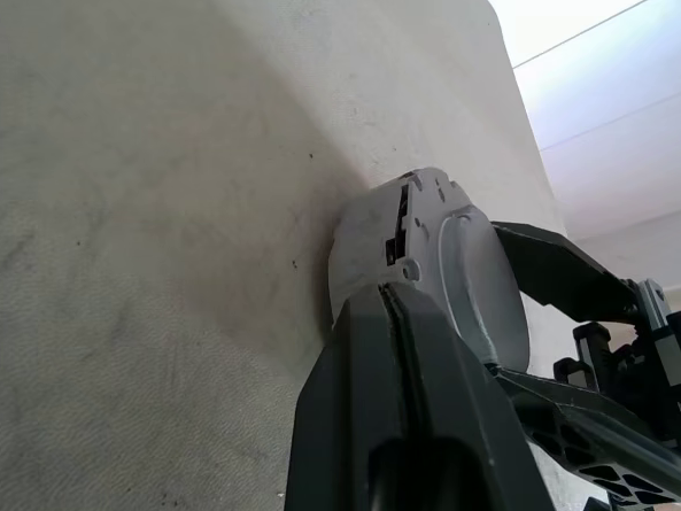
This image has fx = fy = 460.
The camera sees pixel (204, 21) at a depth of 14.5 cm.
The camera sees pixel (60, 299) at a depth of 8.6 cm.
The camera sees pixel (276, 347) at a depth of 12.9 cm.
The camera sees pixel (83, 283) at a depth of 9.0 cm.
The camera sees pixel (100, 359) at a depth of 8.9 cm.
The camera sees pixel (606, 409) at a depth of 13.4 cm.
